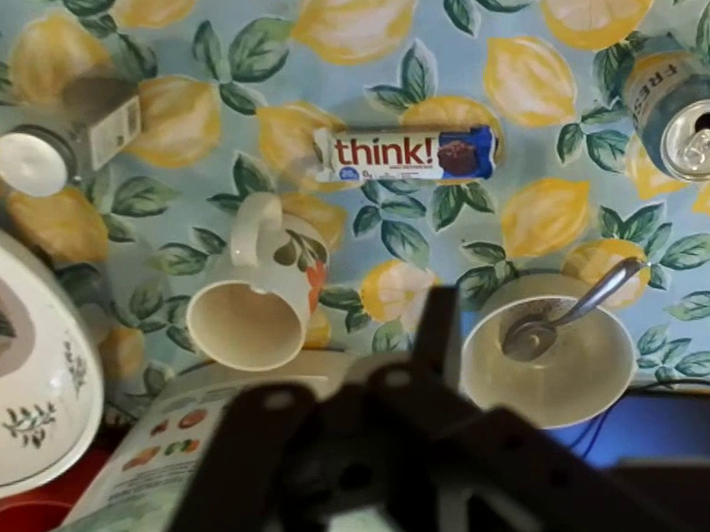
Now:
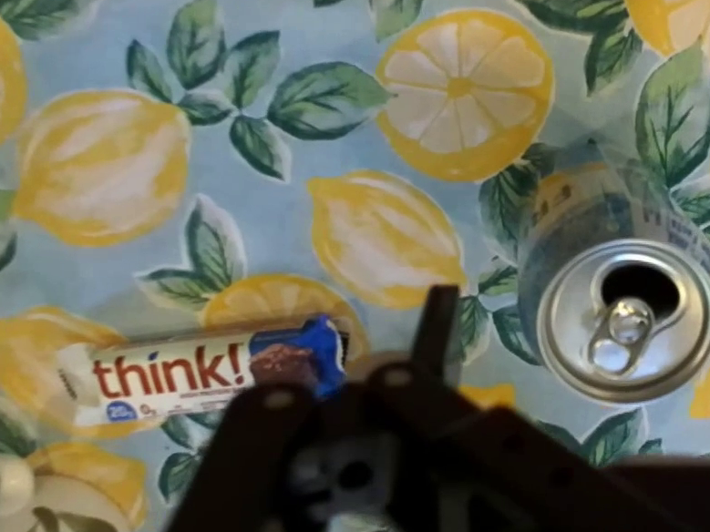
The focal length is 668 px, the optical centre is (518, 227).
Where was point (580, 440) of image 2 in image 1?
[623, 220]
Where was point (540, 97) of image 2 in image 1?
[644, 2]
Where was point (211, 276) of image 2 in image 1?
[413, 93]
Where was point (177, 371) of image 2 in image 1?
[391, 151]
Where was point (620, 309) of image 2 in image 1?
[701, 134]
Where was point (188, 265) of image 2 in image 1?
[399, 84]
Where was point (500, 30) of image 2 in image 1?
out of view
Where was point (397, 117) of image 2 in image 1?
[553, 3]
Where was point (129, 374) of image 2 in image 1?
[359, 150]
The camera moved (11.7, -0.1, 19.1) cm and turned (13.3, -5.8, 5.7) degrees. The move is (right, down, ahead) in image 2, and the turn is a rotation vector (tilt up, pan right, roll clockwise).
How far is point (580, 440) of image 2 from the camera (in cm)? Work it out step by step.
Match in image 1: (623, 220)
Lens distortion: small
Without the rotation = (623, 220) rotated by (-13.3, 5.8, -5.7) degrees = (704, 364)
Disparity in x = 704 - 580 = 124 px
Pixels from centre = 704 - 518 = 186 px
Depth = (focal length * move right - pixels from centre * move ahead) / disparity = (668 * 11.7 - 186 * 19.1) / 124 = (7815.6 - 3552.6) / 124 = 4263 / 124 = 34.4 cm
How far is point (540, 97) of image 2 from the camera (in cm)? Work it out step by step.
Match in image 1: (644, 2)
Lens distortion: small
Without the rotation = (644, 2) rotated by (-13.3, 5.8, -5.7) degrees = (692, 148)
Disparity in x = 692 - 540 = 152 px
Pixels from centre = 692 - 518 = 174 px
Depth = (focal length * move right - pixels from centre * move ahead) / disparity = (668 * 11.7 - 174 * 19.1) / 152 = (7815.6 - 3323.4) / 152 = 4492.2 / 152 = 29.6 cm
